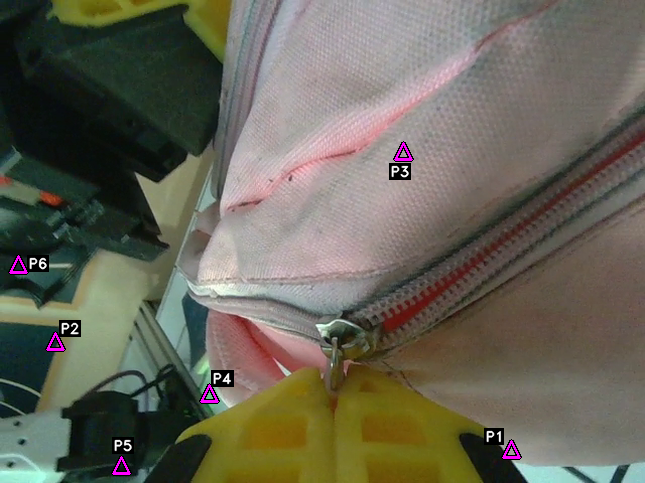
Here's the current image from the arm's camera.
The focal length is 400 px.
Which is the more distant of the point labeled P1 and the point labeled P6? The point labeled P6
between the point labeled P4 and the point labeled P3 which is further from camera The point labeled P4
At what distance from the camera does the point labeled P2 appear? 67 cm
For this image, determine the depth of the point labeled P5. 41 cm
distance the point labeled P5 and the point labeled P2 36 cm
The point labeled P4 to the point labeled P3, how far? 50 cm
